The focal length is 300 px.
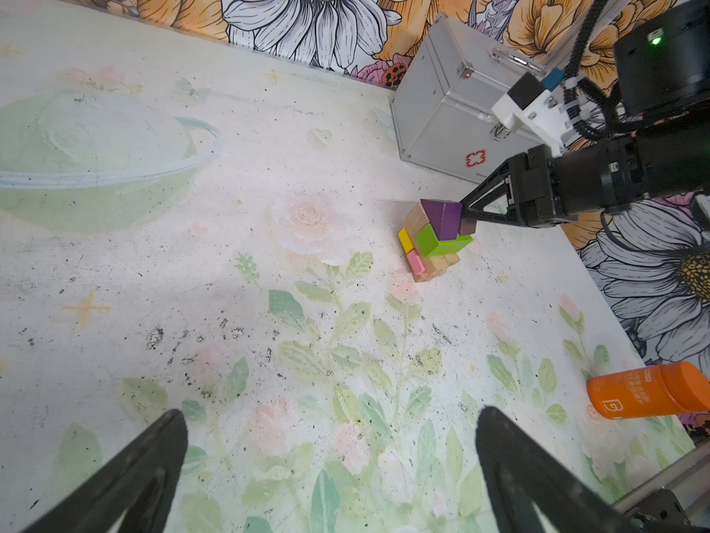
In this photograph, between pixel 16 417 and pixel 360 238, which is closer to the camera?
pixel 16 417

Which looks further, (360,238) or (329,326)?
(360,238)

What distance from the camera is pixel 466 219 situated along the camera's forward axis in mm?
365

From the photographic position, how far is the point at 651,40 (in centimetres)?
22.9

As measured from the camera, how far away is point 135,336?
0.816 feet

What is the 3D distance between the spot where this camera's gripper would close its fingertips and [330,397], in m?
0.217

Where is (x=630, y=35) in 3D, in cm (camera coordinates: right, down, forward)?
(20.8, -16.4, 23.7)

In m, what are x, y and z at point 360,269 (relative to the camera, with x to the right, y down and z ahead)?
(0.006, 0.003, 0.386)

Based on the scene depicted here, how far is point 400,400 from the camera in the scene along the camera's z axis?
1.080 feet

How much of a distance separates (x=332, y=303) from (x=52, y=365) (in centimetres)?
24.5

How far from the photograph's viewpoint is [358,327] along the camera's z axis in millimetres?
347

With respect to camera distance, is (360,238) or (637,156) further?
(360,238)

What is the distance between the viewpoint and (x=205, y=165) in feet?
1.166

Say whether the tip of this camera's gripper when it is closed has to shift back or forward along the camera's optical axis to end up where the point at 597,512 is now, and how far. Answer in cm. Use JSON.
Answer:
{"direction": "back", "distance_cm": 3.1}

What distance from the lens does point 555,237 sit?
0.630 m

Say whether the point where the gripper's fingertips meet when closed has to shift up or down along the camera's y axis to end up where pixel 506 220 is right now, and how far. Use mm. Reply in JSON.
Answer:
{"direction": "up", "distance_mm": 93}

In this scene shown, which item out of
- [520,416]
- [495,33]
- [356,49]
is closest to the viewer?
[520,416]

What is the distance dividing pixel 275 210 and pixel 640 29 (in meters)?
0.355

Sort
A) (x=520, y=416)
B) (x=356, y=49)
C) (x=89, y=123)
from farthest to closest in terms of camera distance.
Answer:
(x=356, y=49) > (x=520, y=416) > (x=89, y=123)

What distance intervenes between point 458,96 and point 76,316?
51.1cm

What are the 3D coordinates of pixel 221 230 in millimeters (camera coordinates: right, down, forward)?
(-151, -38, 326)

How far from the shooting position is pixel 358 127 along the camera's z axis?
1.722ft

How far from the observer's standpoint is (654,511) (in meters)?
0.392

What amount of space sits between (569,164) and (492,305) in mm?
220

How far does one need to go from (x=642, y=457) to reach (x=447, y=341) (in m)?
0.320

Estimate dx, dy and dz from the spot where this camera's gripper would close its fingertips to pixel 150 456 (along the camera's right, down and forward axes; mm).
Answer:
(-44, -3, -22)

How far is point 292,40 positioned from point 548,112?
0.458m
